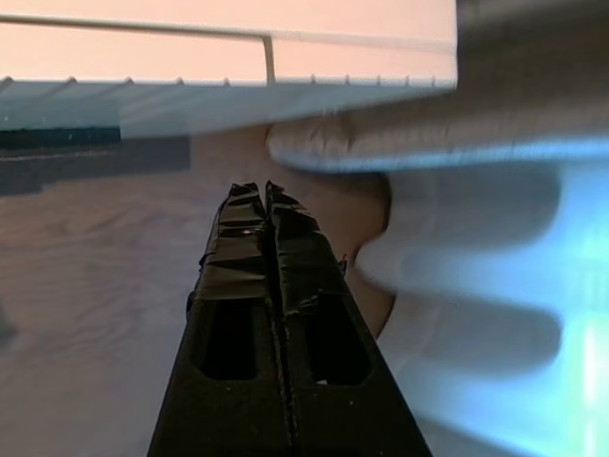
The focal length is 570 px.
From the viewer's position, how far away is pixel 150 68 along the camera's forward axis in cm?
19.7

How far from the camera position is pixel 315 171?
0.836m

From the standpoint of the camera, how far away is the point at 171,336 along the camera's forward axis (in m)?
0.687

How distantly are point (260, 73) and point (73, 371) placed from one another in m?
0.497

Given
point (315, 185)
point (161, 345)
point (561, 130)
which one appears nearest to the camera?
point (561, 130)

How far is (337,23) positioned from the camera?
0.838 feet

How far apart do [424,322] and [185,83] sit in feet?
2.407

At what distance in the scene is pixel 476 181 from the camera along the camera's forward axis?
81.9 centimetres

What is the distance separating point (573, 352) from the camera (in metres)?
0.751

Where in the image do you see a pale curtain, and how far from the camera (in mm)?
[524, 206], 776 mm

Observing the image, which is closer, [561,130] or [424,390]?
[561,130]

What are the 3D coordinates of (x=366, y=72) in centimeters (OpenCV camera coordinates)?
(2.7, -7.2, 27.0)

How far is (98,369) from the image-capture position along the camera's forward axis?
24.53 inches

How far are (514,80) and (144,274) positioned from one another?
44.1cm

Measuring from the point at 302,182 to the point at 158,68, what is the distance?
628 millimetres

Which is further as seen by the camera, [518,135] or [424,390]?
[424,390]

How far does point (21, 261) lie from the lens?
22.10 inches

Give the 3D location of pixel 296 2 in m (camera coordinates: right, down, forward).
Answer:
(-0.004, -0.095, 0.240)
